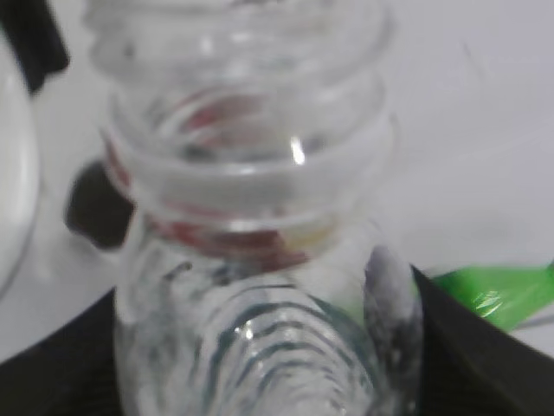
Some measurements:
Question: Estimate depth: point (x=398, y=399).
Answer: 0.101 meters

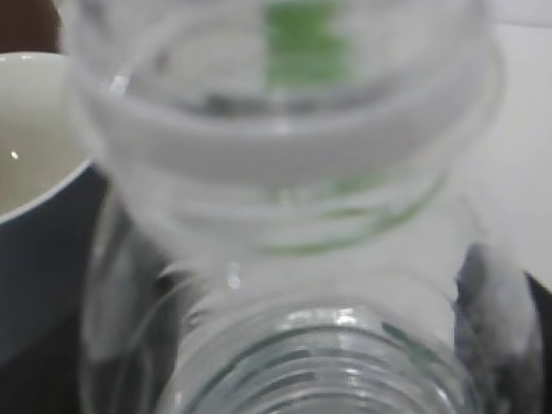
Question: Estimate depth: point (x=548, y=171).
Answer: 0.239 meters

